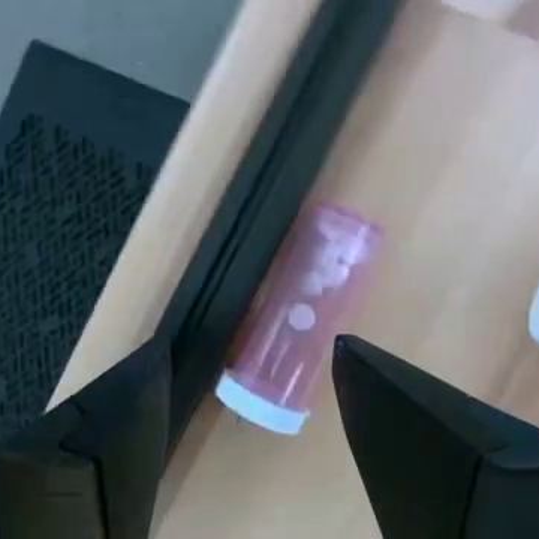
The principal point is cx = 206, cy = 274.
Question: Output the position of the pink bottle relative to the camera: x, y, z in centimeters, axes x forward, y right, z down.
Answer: (15.4, 2.1, 3.2)

